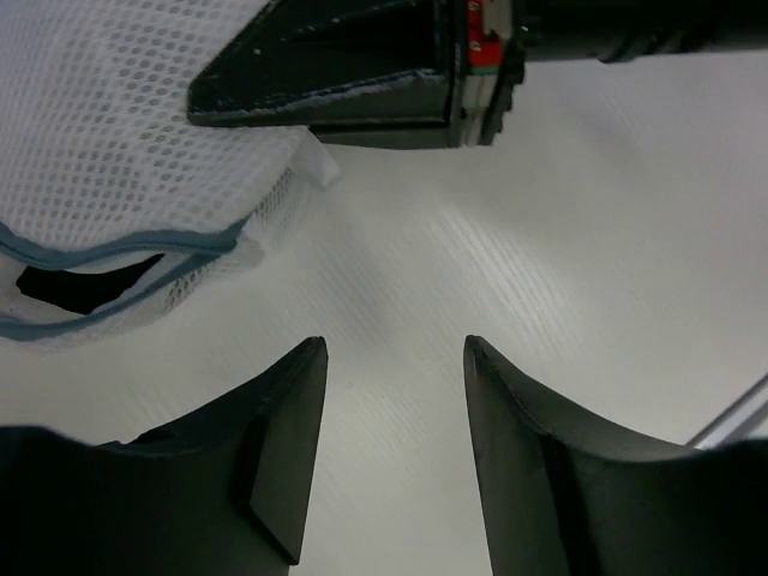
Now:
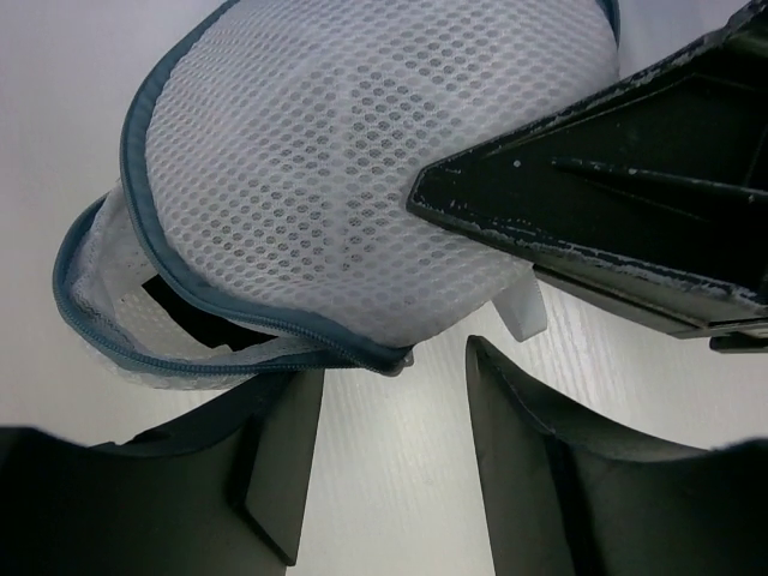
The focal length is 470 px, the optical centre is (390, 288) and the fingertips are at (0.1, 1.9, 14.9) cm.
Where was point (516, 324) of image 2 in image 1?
[319, 182]
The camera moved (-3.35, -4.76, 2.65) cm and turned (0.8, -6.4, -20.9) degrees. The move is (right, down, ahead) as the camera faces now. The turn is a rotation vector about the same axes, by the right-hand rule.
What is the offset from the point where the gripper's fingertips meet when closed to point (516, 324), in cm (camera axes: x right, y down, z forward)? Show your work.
Match in image 1: (319, 182)
Lens distortion: small
With the camera's turn undone = (319, 182) rotated by (-0.8, 6.4, 20.9) degrees = (412, 181)
Shift in y = 181 − 324 = -143 px
Pixels from centre = 181 − 288 = -107 px
Depth = (focal length × move down − pixels from centre × move ahead) / shift = (470 × (-4.76) − (-107) × 2.65) / (-143) = (-2237.2 − (-283.55)) / (-143) = -1953.65 / (-143) = 13.7 cm
Right of the camera = (x − centre x) × depth / focal length = (516 − 390) × 13.7 / 470 = 3.7 cm
Down from the camera = (y − centre y) × depth / focal length = (324 − 288) × 13.7 / 470 = 1.0 cm
Offset = (right, down, depth) − fingertips = (3.7, 1.0, 13.7) − (0.1, 1.9, 14.9) = (3.6, -0.9, -1.2) cm
Between the fingers? maybe
